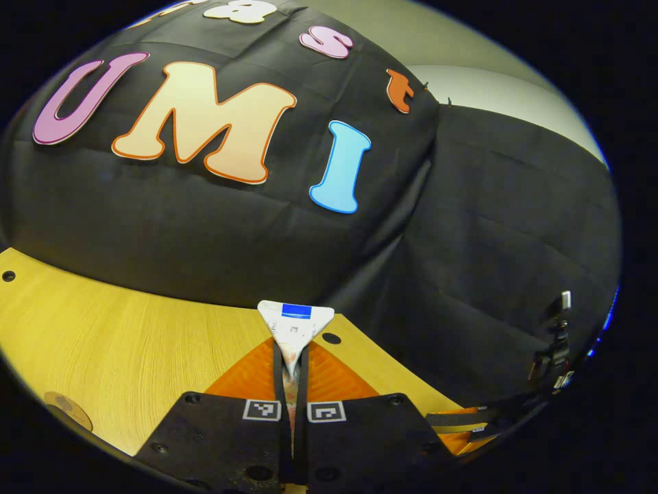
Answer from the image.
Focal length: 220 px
Can you tell if point (442, 381) is closer to the camera than point (123, 302)? Reply YES or NO.
Answer: NO
Say whether point (476, 304) is located less than 400 millimeters from the camera that shot this. Reply YES or NO.
Answer: NO
What's the depth to point (123, 331)? No need to be exact. Answer in a sentence.
Answer: The depth is 237 millimeters.
Find the distance between point (449, 154) and the camera. No need to be exact. Tell me briefly.
Answer: Maybe 740 millimeters.
Which of point (170, 371) and point (358, 189) is at the greater distance from the camera? Answer in a sentence.
Answer: Point (358, 189) is the farther one.
